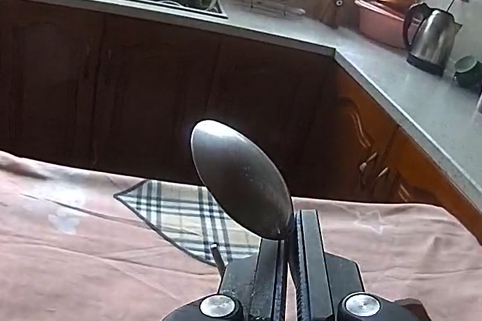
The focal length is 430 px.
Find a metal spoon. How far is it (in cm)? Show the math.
Pixel: (234, 168)
Endpoints: (197, 123), (287, 234)
Size in pixels = sqrt((287 - 197)^2 + (234 - 123)^2) = 143 px
True size ≈ 3.8 cm
Depth = focal length * true size / size in pixels = 430 * 3.8 / 143 = 11.4 cm
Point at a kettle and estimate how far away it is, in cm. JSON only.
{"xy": [431, 46], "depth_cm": 144.4}
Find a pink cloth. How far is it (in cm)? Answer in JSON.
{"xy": [14, 252], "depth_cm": 34.9}
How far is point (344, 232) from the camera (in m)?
0.559
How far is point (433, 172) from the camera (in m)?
0.816
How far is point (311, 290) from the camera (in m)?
0.083
